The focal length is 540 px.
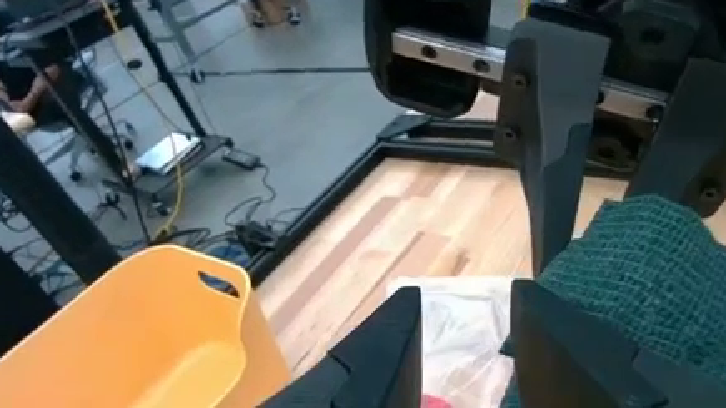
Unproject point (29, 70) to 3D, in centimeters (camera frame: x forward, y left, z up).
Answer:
(275.8, 159.2, 63.8)

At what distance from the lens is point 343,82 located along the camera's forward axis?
354.3 centimetres

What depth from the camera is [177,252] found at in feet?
1.65

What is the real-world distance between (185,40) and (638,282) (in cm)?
454.4

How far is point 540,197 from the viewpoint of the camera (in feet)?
0.49

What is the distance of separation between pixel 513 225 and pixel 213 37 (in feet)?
15.31

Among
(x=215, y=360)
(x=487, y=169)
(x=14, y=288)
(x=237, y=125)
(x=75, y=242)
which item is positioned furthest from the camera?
(x=237, y=125)

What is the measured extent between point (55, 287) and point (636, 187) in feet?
10.05

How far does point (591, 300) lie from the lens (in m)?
0.11

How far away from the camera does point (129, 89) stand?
11.967 feet

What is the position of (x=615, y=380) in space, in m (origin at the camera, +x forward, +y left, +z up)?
(0.063, -0.031, -0.022)

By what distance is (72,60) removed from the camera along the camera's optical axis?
9.018 feet

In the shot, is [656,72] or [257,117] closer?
[656,72]

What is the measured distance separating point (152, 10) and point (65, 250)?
4.359 ft

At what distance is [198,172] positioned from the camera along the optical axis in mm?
3151

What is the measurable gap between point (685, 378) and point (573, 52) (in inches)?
4.45

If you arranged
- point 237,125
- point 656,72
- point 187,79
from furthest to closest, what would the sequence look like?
point 187,79
point 237,125
point 656,72

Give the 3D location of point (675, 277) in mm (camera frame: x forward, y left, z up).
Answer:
(105, -65, -15)

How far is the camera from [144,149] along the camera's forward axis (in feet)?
11.12

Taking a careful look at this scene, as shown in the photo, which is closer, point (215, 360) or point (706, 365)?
point (706, 365)

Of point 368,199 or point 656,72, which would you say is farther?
point 368,199

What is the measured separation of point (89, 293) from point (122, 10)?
2378 millimetres

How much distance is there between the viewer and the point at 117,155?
3.08m
